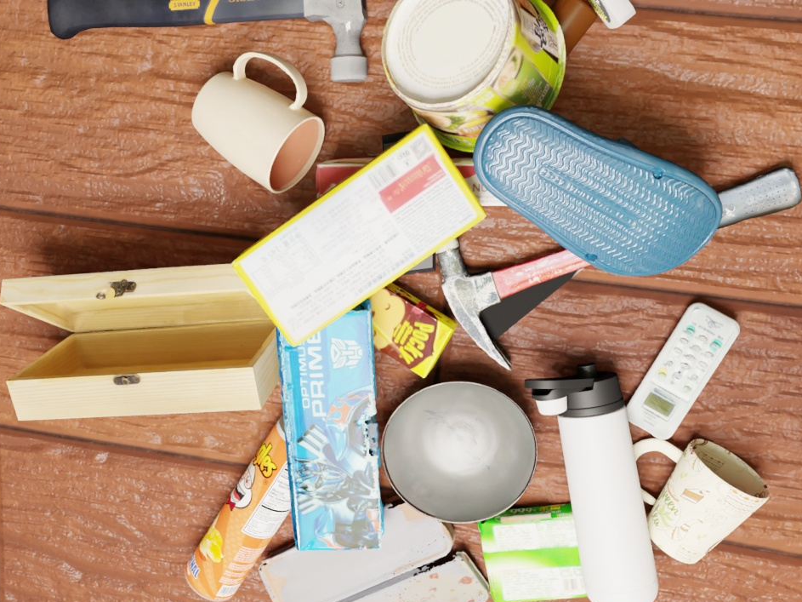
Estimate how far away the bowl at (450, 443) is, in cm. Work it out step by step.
Endpoints: (381, 452), (537, 452)
Actual size ≈ 15.5 cm
Apparent size = 537 − 381 = 156 px
Focal length ≈ 780 px
Depth = focal length × actual size / apparent size = 780 × 15.5 / 156 = 77.5 cm
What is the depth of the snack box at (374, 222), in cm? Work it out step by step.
Endpoints: (259, 304), (456, 168)
Actual size ≈ 20.3 cm
Apparent size = √((456 − 259)² + (304 − 168)²) = 239 px
Depth = focal length × actual size / apparent size = 780 × 20.3 / 239 = 66.3 cm
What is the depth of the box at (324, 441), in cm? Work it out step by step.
Endpoints: (340, 316), (354, 549)
Actual size ≈ 22.2 cm
Apparent size = √((354 − 340)² + (549 − 316)²) = 233 px
Depth = focal length × actual size / apparent size = 780 × 22.2 / 233 = 74.3 cm
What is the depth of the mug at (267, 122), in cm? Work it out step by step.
Endpoints: (212, 76), (308, 172)
Actual size ≈ 12.5 cm
Apparent size = √((308 − 212)² + (172 − 76)²) = 136 px
Depth = focal length × actual size / apparent size = 780 × 12.5 / 136 = 71.7 cm
